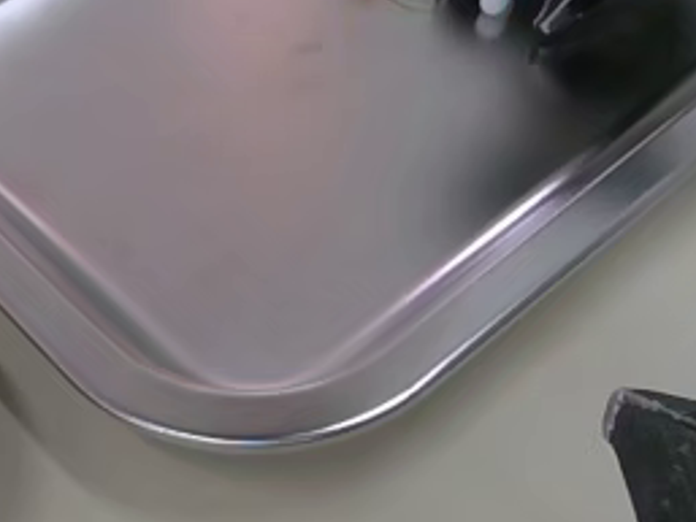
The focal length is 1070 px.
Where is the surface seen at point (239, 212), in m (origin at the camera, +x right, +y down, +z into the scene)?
(-0.026, -0.011, 0.252)

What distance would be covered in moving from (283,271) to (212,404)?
5.6 centimetres

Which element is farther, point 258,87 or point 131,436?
point 258,87

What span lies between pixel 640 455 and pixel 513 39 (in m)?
0.201

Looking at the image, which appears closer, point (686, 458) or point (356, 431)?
point (686, 458)

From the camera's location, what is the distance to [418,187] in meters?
0.257

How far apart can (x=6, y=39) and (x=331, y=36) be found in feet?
0.295

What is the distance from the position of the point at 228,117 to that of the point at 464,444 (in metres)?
0.107

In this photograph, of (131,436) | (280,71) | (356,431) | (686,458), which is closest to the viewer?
(686,458)

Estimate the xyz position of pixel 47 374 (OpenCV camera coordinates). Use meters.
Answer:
(-0.064, 0.024, 0.222)

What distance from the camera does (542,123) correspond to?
27.1cm

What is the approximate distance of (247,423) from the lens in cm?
18.8

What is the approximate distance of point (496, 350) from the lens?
0.229 m

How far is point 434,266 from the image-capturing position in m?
0.242

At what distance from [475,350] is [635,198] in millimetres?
48

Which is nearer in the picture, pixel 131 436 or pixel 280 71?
pixel 131 436

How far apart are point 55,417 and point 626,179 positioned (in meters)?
0.125

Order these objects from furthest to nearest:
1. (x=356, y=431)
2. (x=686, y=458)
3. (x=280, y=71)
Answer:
(x=280, y=71)
(x=356, y=431)
(x=686, y=458)

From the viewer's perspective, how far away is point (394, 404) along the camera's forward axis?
192mm

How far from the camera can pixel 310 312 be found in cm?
23.3

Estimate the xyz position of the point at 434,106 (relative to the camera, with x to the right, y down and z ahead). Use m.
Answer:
(0.020, -0.038, 0.275)

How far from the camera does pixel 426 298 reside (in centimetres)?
23.5

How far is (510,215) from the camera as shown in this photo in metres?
0.252
